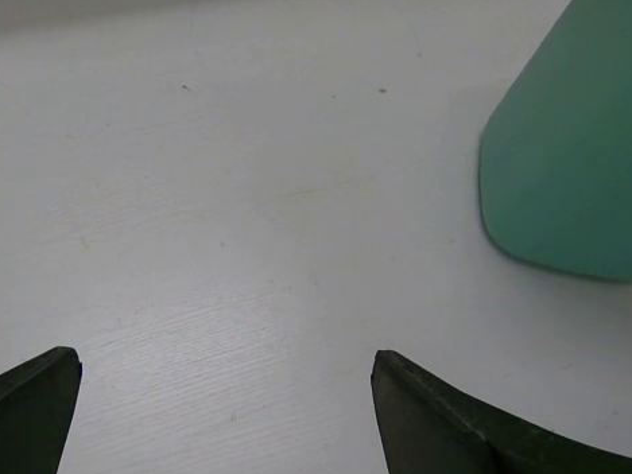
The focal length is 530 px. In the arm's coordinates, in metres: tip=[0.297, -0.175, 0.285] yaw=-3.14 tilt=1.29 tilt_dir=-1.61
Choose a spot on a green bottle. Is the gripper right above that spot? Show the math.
Green bottle: pixel (582, 140)
Going straight down, the gripper lands at: (185, 464)
Offset right in the image ≈ 0.258 m
Offset up in the image ≈ 0.206 m
Image right, in the arm's axes = (cos(yaw), sin(yaw)) = (cos(-3.14), sin(-3.14)) = (-1.000, -0.002)
Image up, in the arm's axes = (-sin(yaw), cos(yaw)) = (0.002, -1.000)
Move = offset right × image right + offset up × image up = 0.258 × (-1.000, -0.002) + 0.206 × (0.002, -1.000) = (-0.258, -0.207) m
New position = tip + move = (0.297, -0.175) + (-0.258, -0.207) = (0.039, -0.382) m
Length of the move = √((-0.258)² + (-0.207)²) = 0.331 m
Lined up (within 0.02 m)? 0.331 ≥ 0.02, so no
